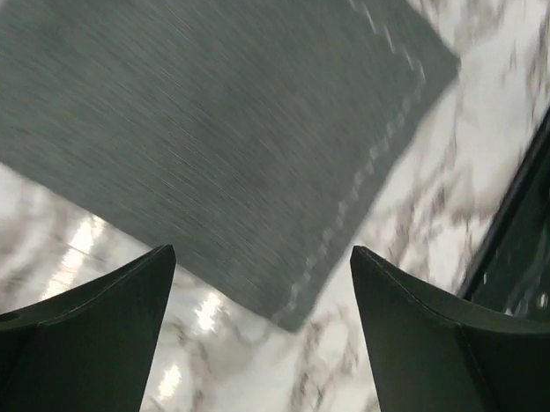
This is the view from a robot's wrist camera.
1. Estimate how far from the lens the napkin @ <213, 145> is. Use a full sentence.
The napkin @ <213, 145> is at a depth of 0.220 meters.
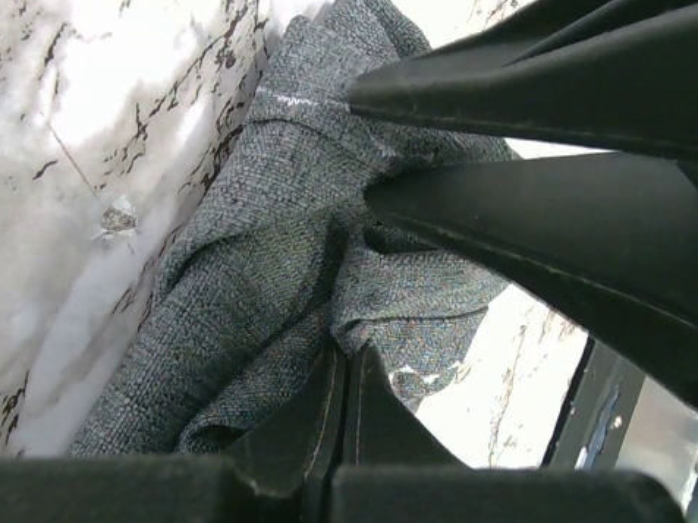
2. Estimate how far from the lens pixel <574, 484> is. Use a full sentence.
Pixel <574, 484> is at a depth of 0.031 meters.
